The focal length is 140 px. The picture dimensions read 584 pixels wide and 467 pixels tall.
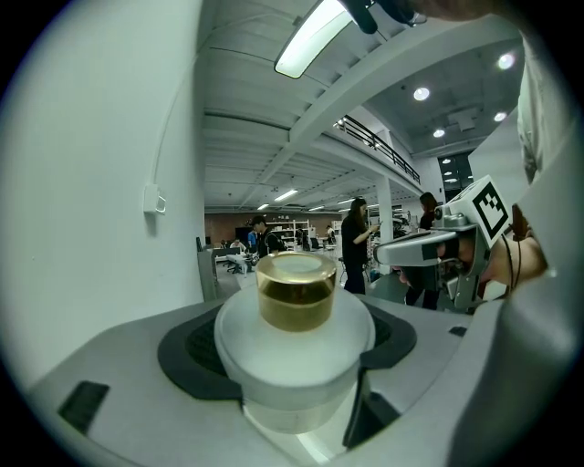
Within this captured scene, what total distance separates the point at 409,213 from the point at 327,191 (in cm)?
272.1

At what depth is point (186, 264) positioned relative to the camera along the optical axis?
0.756 m

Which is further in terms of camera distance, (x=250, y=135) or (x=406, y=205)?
(x=406, y=205)

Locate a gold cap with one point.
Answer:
(294, 289)

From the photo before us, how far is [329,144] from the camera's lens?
1.777 m

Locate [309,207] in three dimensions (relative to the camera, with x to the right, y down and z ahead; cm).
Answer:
(64.0, -93.0, 510.1)

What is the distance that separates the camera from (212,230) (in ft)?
16.557

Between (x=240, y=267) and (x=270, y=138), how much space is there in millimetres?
4405

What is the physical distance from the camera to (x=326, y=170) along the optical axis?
2.944m

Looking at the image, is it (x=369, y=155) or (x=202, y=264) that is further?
(x=369, y=155)

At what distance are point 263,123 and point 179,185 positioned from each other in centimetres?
134.8

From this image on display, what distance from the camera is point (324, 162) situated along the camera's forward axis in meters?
2.589

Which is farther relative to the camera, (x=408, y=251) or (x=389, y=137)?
(x=389, y=137)

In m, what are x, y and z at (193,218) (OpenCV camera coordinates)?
(-0.918, -0.127, 1.116)

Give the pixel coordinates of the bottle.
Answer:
[294, 351]

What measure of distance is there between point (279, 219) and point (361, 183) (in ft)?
10.399

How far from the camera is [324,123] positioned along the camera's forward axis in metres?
1.245

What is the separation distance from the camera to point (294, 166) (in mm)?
2703

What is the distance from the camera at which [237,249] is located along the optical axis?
3.975 metres
